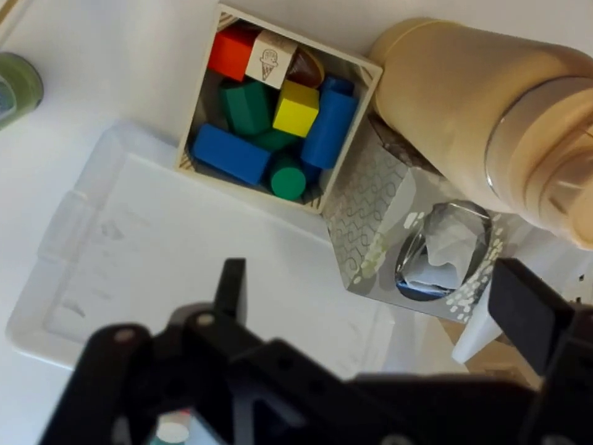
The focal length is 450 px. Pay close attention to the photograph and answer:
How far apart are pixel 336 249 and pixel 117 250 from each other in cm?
18.8

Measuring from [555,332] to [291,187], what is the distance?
0.907 ft

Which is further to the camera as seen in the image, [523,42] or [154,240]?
[154,240]

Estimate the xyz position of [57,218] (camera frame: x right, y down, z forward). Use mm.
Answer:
(-196, -3, 365)

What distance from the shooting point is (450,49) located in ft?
0.96

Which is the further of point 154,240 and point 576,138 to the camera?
point 154,240

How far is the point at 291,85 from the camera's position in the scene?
36.6 cm

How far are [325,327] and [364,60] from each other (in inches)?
10.36

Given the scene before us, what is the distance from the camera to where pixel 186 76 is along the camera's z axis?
1.273ft

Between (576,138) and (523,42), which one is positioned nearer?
(576,138)

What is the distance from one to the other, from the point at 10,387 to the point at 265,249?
0.36 m

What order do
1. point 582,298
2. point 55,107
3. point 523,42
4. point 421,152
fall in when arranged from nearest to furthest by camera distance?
point 523,42 → point 421,152 → point 55,107 → point 582,298

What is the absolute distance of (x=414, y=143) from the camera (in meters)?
0.32

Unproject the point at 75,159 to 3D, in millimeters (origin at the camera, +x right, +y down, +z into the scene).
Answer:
(-204, -58, 411)

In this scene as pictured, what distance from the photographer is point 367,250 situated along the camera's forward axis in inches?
13.27

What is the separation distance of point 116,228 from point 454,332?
356 mm

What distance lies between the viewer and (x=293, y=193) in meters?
0.39

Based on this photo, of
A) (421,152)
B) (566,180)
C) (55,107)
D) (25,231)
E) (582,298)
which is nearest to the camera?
(566,180)

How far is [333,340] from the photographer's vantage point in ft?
1.54

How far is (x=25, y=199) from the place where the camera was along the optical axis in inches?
16.70

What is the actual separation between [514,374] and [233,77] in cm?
38.3

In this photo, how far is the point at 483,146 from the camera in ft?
0.78

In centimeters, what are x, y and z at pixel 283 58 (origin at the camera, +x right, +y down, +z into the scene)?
(-1.0, -12.2, 33.7)
